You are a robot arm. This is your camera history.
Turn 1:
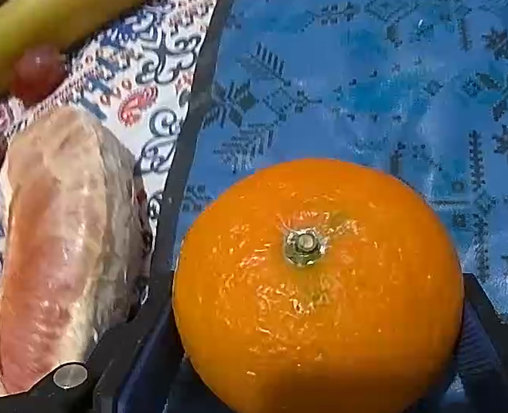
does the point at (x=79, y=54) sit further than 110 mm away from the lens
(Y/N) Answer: Y.
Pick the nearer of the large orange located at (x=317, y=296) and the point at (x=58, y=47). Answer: large orange located at (x=317, y=296)
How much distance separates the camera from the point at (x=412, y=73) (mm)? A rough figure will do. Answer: 145
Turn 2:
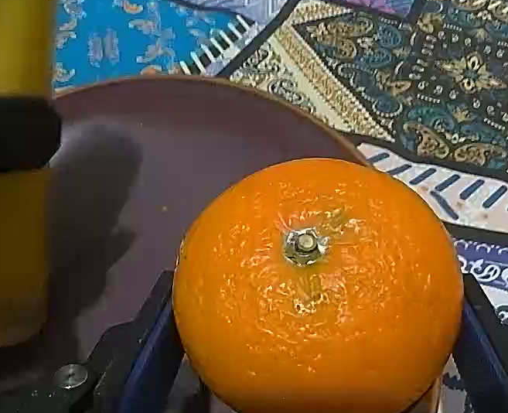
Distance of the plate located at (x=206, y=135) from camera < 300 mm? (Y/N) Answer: Y.
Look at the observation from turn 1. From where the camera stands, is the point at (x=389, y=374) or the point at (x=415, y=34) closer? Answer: point at (x=389, y=374)
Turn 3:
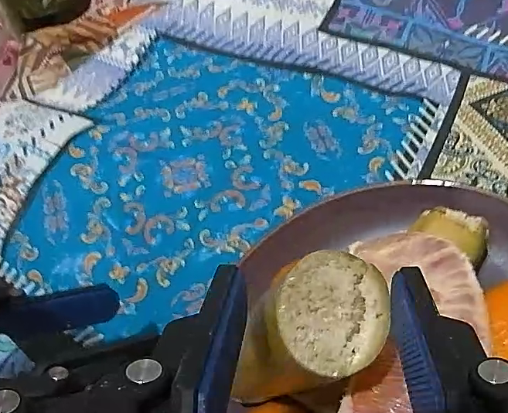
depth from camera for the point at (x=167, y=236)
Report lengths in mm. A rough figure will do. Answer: 280
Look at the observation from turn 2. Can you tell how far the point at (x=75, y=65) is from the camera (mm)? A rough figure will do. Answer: 235
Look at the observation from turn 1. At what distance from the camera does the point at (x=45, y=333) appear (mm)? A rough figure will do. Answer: 123
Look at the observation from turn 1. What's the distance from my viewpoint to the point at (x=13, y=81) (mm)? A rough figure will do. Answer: 184
